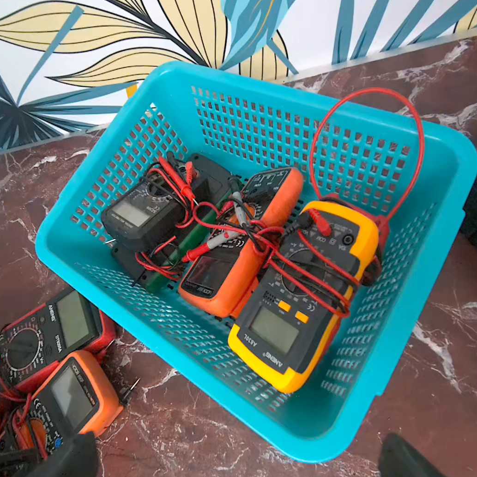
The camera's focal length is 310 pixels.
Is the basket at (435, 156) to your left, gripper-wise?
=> nope
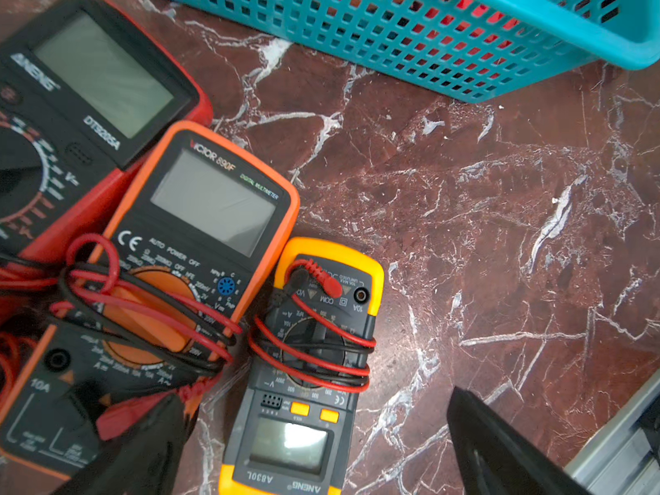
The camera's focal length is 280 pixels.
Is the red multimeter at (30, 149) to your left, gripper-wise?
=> yep
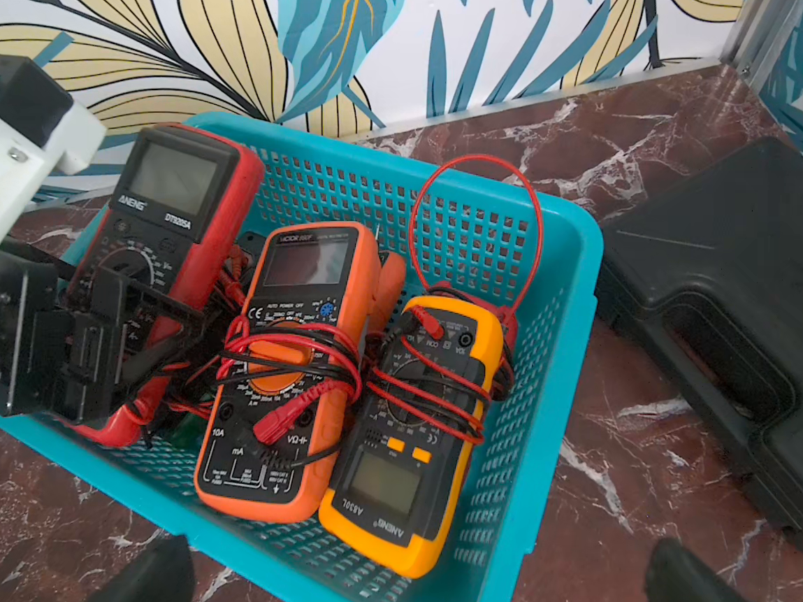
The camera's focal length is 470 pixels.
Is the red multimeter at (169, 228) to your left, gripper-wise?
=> yep
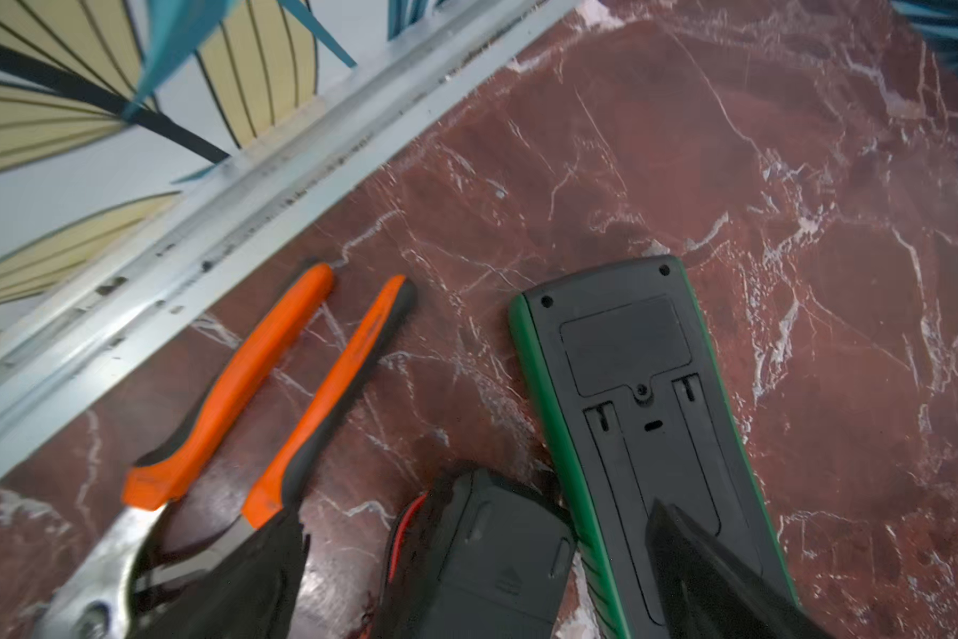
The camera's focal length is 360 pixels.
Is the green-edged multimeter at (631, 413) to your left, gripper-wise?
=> nope
